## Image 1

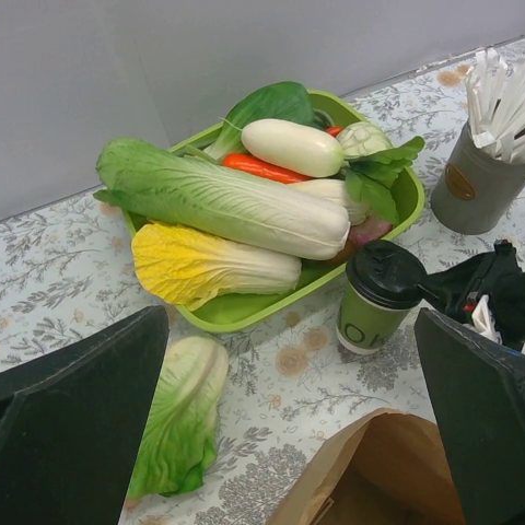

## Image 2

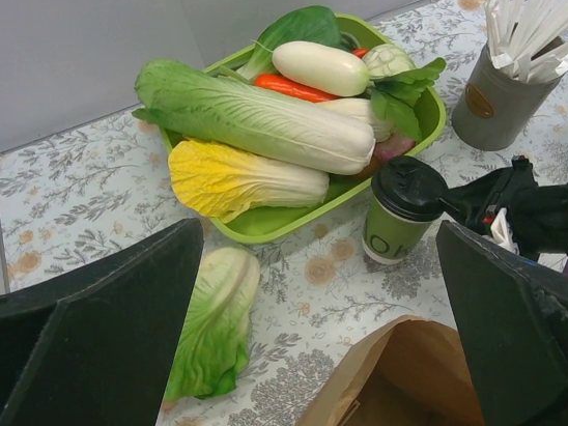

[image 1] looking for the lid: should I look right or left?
right

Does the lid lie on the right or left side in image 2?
right

